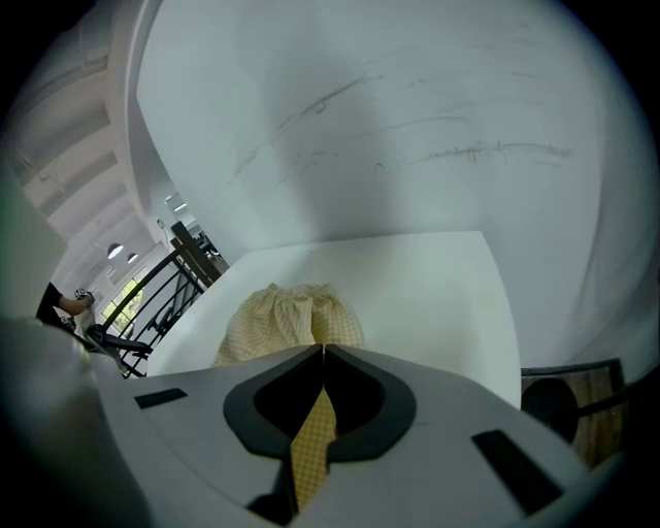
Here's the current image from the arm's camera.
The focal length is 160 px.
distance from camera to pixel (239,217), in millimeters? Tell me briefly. Pixel (239,217) lies at roughly 552mm from the camera.
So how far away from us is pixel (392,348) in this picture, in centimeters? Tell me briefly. From the lens, pixel (392,348) is about 14.9cm away.
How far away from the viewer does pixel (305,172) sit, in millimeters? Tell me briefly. Measured from the camera, pixel (305,172) is 320mm away.
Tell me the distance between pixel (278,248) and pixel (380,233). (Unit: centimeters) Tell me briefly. Pixel (278,248) and pixel (380,233) are 35.5cm apart.
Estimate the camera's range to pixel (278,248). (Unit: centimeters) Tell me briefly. From the viewpoint of this photo, pixel (278,248) is 53.9cm away.
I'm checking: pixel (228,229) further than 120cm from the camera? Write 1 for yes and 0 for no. 0
